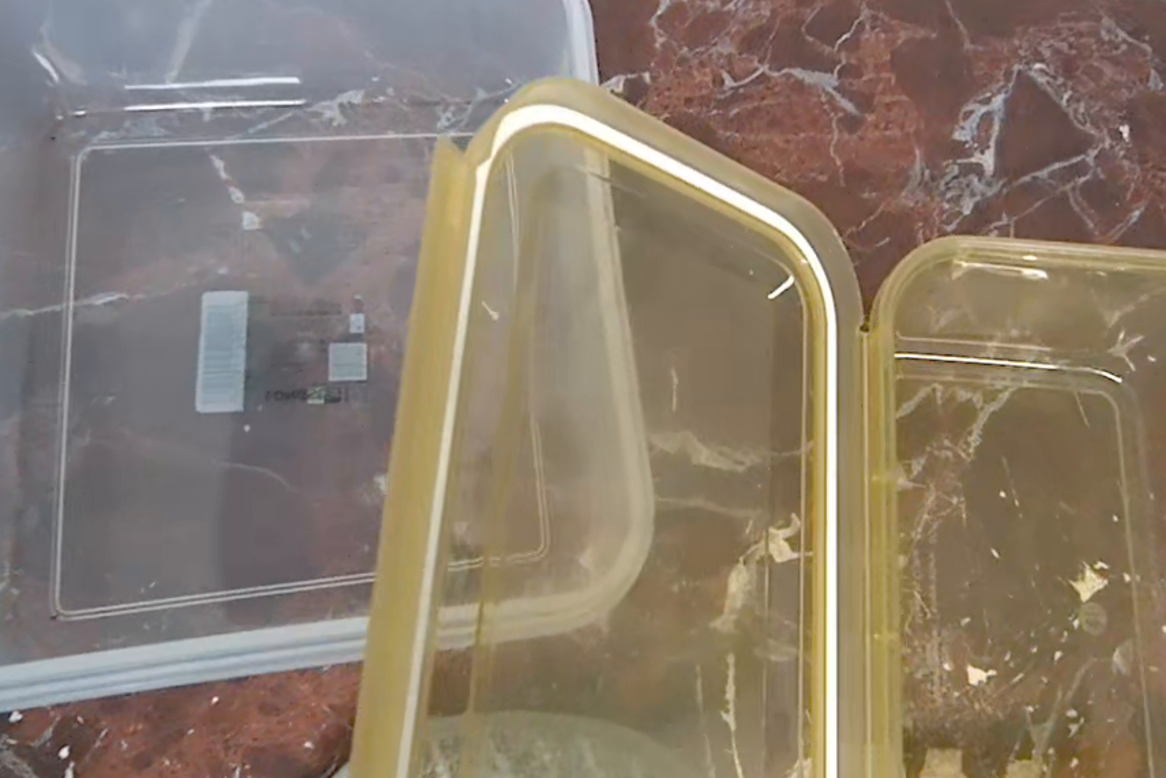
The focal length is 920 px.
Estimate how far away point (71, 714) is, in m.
0.241
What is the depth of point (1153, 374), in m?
0.322
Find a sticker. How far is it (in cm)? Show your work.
Pixel: (222, 305)
Edge pixels: (218, 414), (223, 290)
Apparent size = √((223 − 218)² + (414 − 290)²) = 124 px
True size ≈ 3.5 cm
Distance from the camera = focal length × true size ÷ apparent size = 920 × 3.5 ÷ 124 = 26.0 cm
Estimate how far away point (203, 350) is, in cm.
27.4
